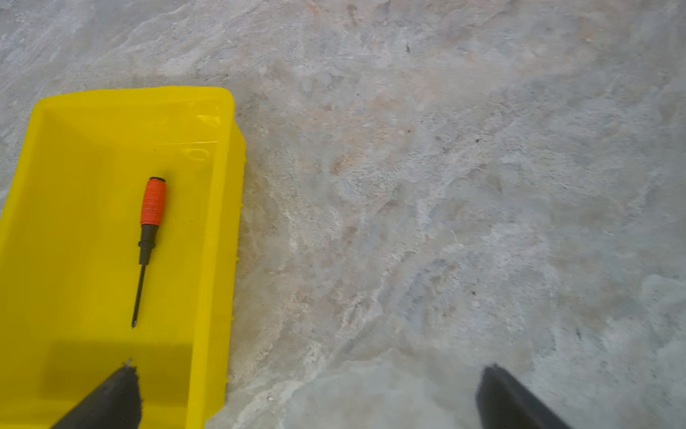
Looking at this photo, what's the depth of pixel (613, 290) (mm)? 311mm
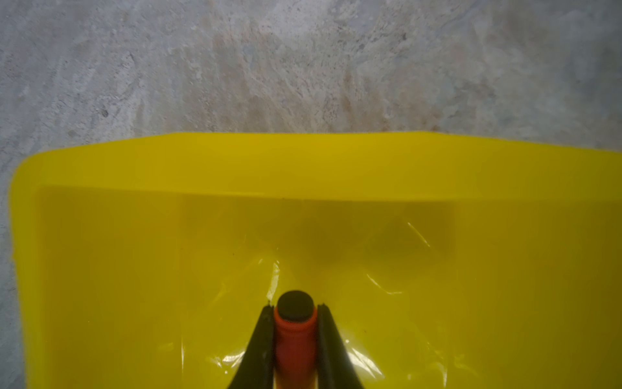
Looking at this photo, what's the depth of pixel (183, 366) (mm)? 144mm
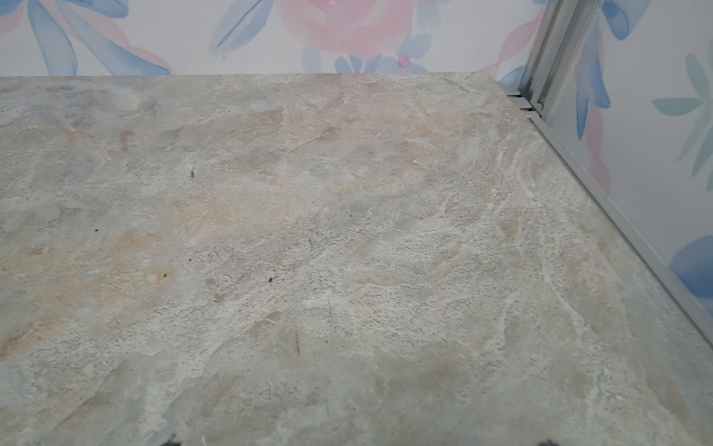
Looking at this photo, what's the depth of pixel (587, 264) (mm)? 249mm
